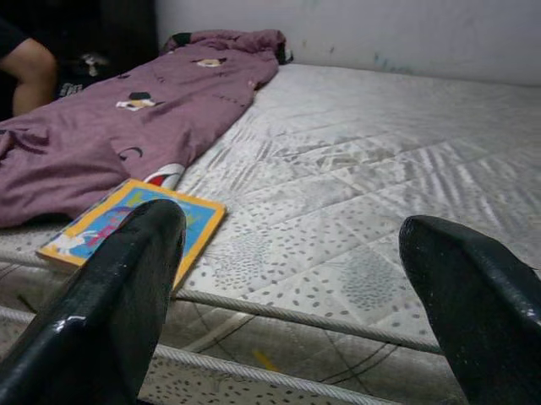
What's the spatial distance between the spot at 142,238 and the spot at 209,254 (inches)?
I'd say 15 in.

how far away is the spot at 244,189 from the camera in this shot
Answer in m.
Its depth is about 0.57 m.

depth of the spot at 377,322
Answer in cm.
The depth is 36 cm.

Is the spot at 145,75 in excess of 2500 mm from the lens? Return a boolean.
false

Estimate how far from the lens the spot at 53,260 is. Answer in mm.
That's 387 mm.

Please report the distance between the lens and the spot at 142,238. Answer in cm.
Somewhere near 7 cm.

